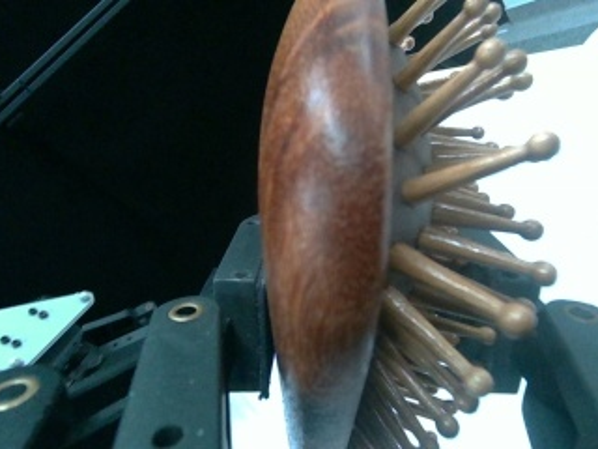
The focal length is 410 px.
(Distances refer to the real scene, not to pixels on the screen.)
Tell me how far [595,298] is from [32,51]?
1.138 metres

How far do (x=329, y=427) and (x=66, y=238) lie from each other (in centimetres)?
120.8

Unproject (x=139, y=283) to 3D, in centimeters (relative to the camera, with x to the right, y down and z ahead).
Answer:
(-47.9, 17.8, 124.2)

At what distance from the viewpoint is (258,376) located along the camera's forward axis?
8.2cm

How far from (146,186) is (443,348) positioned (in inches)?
47.54

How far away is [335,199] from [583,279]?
0.263 meters

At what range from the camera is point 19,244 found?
3.427 feet

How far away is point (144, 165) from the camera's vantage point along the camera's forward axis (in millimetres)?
1157

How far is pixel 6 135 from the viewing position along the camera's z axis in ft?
3.129

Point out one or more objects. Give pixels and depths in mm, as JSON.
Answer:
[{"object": "brush", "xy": [335, 216], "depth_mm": 55}]

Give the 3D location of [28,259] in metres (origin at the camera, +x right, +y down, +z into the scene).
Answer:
(-0.691, 0.089, 1.066)

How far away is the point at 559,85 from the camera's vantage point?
1.311 ft

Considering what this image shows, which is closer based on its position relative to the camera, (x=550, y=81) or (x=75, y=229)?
(x=550, y=81)

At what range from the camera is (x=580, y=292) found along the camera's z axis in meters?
0.242

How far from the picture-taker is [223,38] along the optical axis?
117.0 cm

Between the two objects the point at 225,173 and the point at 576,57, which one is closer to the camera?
the point at 576,57

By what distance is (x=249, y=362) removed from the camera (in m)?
0.081

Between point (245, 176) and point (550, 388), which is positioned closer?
point (550, 388)
